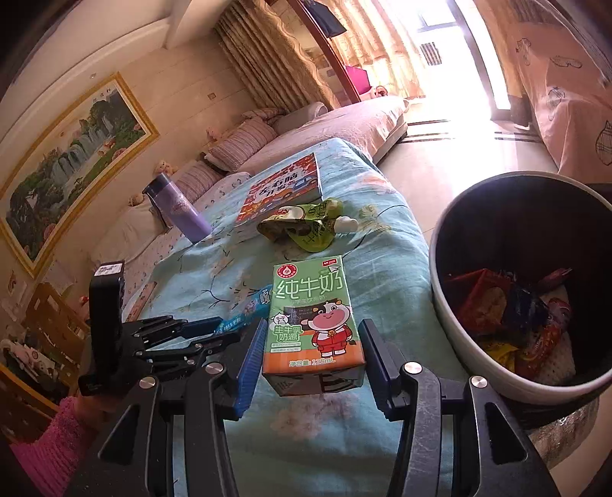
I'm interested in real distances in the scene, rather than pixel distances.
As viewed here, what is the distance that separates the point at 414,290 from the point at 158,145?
2.638 m

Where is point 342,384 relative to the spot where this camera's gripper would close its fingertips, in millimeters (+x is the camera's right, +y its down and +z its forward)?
(14, 22, -27)

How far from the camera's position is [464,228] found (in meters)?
0.178

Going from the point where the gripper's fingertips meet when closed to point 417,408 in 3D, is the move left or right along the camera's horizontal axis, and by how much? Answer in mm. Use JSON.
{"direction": "right", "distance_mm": 31}

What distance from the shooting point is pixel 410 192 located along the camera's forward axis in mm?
1106

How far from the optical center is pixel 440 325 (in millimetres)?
129

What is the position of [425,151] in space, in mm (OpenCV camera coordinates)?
(774, -750, 1335)

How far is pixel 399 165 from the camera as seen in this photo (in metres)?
1.348

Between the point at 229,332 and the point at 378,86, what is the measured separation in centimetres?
345.0

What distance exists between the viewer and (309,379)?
0.321 ft

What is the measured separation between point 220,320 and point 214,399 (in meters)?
0.201

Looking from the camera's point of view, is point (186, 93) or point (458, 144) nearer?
point (458, 144)

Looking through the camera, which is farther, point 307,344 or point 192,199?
point 192,199

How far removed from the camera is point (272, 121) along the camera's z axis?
224.7 centimetres

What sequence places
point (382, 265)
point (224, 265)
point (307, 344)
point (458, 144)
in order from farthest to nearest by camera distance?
point (458, 144), point (224, 265), point (382, 265), point (307, 344)

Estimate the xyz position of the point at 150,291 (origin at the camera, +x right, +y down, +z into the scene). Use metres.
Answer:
(-0.413, 0.073, 0.506)

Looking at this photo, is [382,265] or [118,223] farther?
[118,223]

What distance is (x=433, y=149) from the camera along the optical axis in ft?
4.302

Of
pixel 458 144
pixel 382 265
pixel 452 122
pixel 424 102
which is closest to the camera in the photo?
pixel 382 265

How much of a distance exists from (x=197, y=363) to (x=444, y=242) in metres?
0.227

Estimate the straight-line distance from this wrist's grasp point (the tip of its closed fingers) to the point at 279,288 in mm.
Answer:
31

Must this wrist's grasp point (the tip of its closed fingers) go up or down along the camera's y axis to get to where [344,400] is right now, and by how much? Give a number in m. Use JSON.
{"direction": "down", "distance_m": 0.052}

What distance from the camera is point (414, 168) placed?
124.9 cm

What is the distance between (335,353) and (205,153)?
8.404 feet

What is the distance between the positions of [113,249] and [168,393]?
2292 mm

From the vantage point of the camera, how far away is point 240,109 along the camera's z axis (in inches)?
91.40

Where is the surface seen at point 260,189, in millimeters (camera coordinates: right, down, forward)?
(-101, -148, 453)
